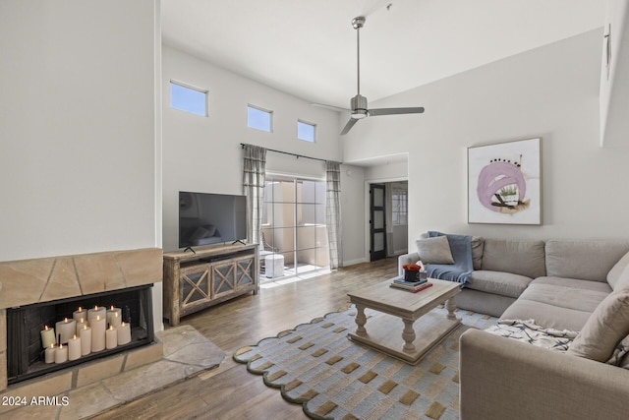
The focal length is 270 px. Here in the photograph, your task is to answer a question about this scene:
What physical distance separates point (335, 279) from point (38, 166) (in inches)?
165

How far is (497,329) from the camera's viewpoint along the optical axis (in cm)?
199

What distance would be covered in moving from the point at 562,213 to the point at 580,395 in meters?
3.33

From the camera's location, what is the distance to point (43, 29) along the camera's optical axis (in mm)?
1977

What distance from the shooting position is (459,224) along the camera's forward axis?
14.3ft

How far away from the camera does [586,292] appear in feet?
8.43

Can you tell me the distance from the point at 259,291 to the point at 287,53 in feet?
11.6

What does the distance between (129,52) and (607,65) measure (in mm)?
3878

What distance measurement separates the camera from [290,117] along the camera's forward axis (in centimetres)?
518

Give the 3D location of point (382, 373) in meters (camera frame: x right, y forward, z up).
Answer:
(0.54, 2.14, -1.29)

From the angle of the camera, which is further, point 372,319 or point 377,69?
point 377,69

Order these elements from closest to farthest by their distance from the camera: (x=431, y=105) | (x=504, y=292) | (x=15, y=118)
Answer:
(x=15, y=118) → (x=504, y=292) → (x=431, y=105)

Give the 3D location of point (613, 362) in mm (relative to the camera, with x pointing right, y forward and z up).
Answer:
(1280, 1159, -652)

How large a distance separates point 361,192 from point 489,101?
125 inches

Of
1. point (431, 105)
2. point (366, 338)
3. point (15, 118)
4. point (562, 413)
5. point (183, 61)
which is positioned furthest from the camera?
point (431, 105)

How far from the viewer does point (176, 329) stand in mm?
2943

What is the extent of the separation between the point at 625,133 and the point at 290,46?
3787 mm

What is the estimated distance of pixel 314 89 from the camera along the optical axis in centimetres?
490

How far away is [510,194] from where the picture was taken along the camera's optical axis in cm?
386

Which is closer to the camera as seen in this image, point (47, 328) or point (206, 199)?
point (47, 328)

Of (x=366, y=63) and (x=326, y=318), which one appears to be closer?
(x=326, y=318)

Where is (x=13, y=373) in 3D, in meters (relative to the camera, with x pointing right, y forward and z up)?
(-2.02, 1.82, -1.09)

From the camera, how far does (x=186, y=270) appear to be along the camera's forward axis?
3223 mm
